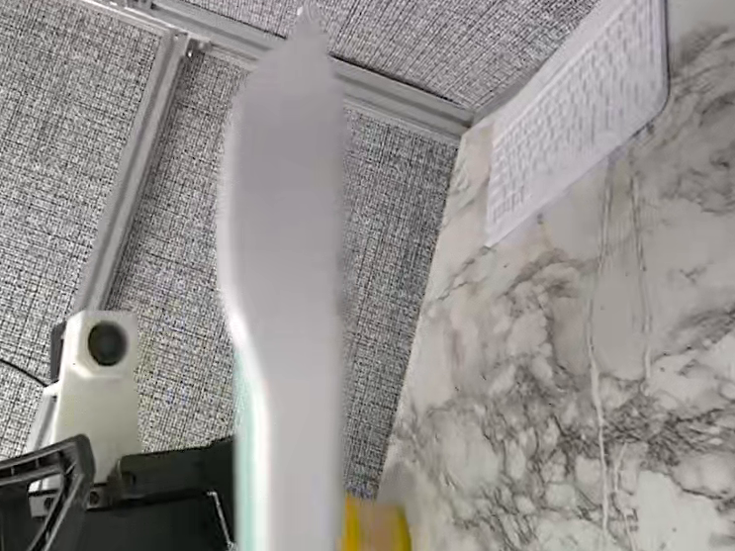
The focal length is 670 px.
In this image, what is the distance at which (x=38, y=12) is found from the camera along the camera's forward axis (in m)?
0.860

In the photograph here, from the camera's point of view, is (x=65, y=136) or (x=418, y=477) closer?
(x=418, y=477)

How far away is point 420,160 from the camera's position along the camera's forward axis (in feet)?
3.026

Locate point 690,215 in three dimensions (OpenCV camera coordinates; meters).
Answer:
(0.194, -0.037, 0.433)

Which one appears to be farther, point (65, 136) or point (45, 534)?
point (65, 136)

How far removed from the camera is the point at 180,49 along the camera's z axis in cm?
87.2

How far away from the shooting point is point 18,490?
0.248m

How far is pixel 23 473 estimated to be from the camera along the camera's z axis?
9.72 inches

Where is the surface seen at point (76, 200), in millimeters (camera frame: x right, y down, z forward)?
(-395, -96, 845)

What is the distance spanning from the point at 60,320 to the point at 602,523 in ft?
2.208

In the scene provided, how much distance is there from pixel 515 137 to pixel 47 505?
60.7 cm

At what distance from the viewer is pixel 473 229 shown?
0.779 metres

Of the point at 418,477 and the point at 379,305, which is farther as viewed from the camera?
the point at 379,305

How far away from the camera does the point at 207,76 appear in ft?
2.951

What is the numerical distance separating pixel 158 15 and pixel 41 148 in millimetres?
233

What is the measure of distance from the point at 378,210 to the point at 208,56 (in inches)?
12.38

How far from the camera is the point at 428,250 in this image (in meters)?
0.905

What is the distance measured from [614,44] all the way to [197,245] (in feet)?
1.789

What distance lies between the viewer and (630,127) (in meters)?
0.520

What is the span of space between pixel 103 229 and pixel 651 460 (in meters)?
0.672

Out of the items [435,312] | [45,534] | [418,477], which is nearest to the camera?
[45,534]

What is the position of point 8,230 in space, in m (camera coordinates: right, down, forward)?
(-0.478, -0.056, 0.822)

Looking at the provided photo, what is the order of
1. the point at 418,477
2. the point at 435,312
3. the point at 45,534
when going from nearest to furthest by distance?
the point at 45,534 → the point at 418,477 → the point at 435,312
